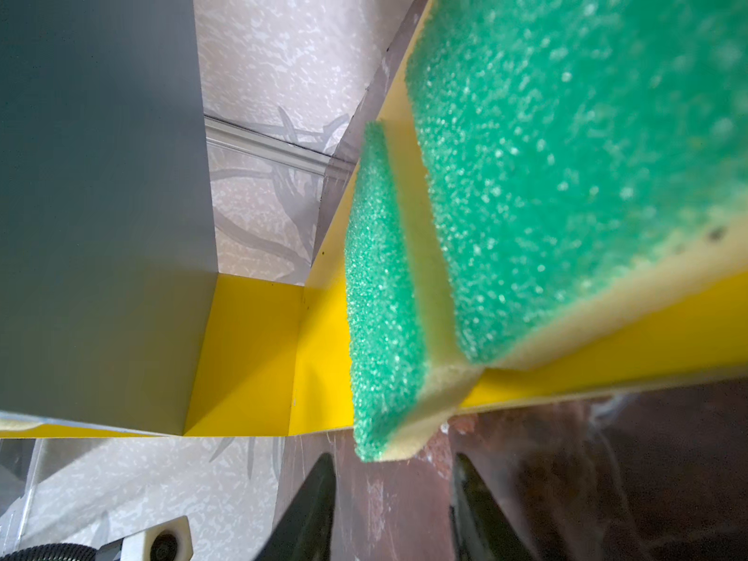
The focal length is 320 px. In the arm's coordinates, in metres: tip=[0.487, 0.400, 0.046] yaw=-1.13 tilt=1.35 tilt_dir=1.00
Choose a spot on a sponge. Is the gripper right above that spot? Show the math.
Sponge: at (592, 171)
Spot straight below the gripper: (477, 465)
Gap right in the picture ≈ 0.081 m
Gap up in the picture ≈ 0.034 m
Picture right, in the arm's axes = (cos(yaw), sin(yaw)) = (cos(-1.13), sin(-1.13)) = (0.427, -0.904)
Picture up, in the arm's axes = (-sin(yaw), cos(yaw)) = (0.904, 0.427)
Move = gap right × picture right + gap up × picture up = 0.081 × (0.427, -0.904) + 0.034 × (0.904, 0.427) = (0.065, -0.059) m
Goal = tip + move = (0.487, 0.400) + (0.065, -0.059) = (0.552, 0.341) m
Length of the move = √(0.065² + (-0.059)²) = 0.088 m
Lined up (within 0.02 m)? 0.088 ≥ 0.02, so no
